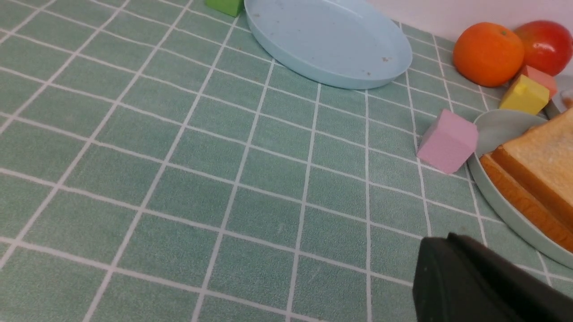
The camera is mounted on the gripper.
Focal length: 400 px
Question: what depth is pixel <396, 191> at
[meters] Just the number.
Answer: 0.329

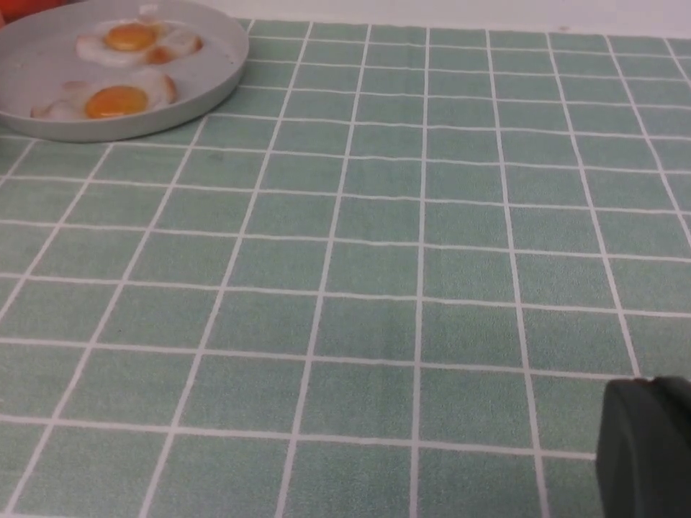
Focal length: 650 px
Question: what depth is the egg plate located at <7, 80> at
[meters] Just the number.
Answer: 0.469

